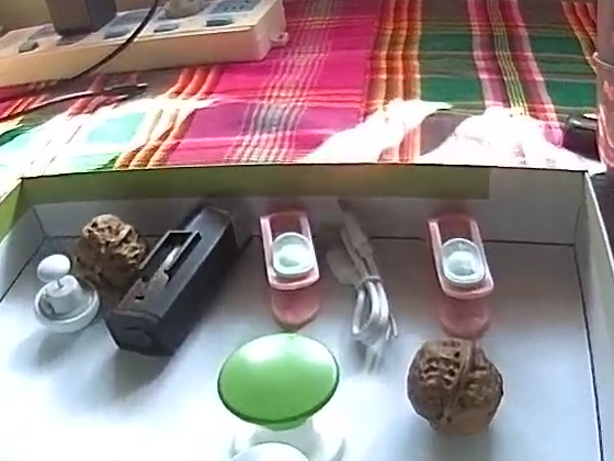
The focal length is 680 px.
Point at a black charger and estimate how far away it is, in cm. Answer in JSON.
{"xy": [177, 281], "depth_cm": 23.8}
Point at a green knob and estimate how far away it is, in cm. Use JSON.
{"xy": [281, 386], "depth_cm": 17.9}
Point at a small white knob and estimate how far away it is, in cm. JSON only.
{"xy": [67, 298], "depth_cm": 24.7}
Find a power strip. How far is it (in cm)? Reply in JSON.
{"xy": [138, 34], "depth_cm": 44.8}
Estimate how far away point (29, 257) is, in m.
0.298
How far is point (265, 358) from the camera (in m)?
0.187
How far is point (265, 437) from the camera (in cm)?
19.7
